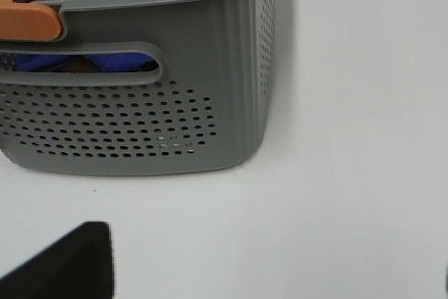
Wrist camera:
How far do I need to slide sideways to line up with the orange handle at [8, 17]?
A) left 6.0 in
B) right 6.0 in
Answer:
A
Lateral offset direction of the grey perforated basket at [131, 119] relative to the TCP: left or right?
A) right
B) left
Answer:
B
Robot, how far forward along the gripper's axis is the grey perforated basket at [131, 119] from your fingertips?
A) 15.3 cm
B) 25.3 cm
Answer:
B
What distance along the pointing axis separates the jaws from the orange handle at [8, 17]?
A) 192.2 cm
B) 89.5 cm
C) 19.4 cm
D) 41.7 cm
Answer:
C
